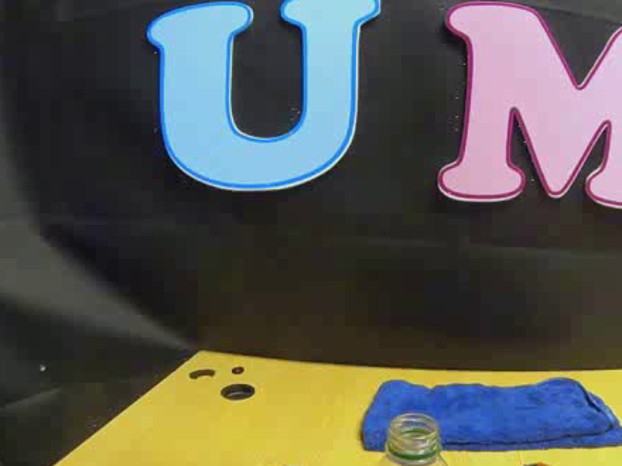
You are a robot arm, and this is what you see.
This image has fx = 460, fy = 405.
How far from the camera would you say the point at (x=170, y=314) is? Give it in centimeters. Roughly is fine. Answer: 70 cm.
How far from the camera would you say the point at (x=125, y=326) is? Give it in centimeters. Roughly is fine. Answer: 71 cm.
How far from the camera would you say the point at (x=609, y=451) is? Give it in centimeters. Roughly is fine. Answer: 40 cm.
How far from the camera would you say the point at (x=412, y=257) is? Give it in centimeters. Roughly is fine. Answer: 60 cm.
